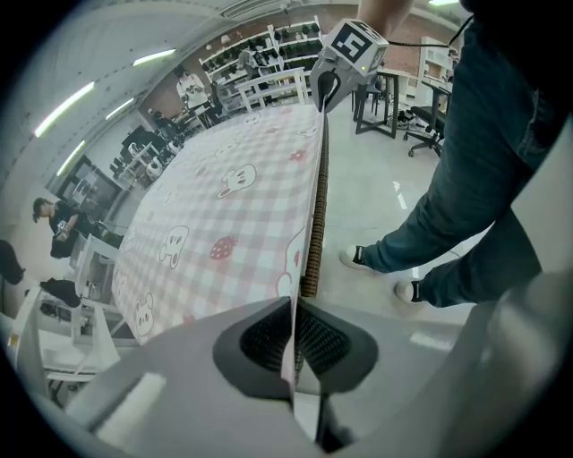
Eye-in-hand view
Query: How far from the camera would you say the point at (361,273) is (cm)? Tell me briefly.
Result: The point at (361,273) appears at a camera distance of 69.2 cm.
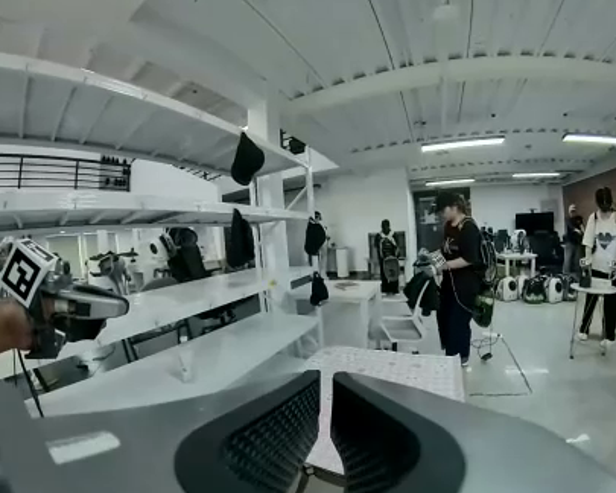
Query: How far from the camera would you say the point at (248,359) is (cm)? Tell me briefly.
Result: The point at (248,359) appears at a camera distance of 118.9 cm.
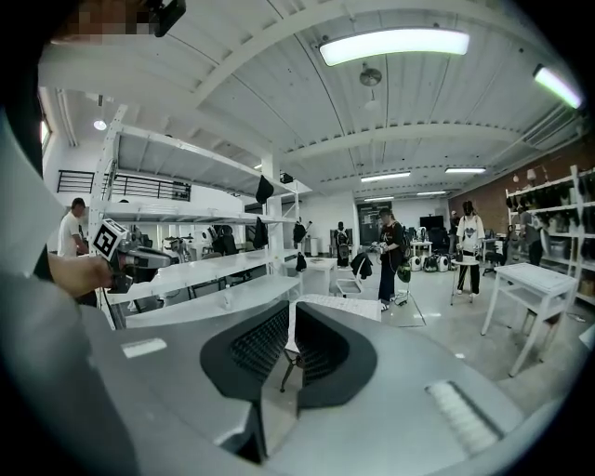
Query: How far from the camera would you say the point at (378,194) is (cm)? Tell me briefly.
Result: The point at (378,194) appears at a camera distance of 466.0 cm.
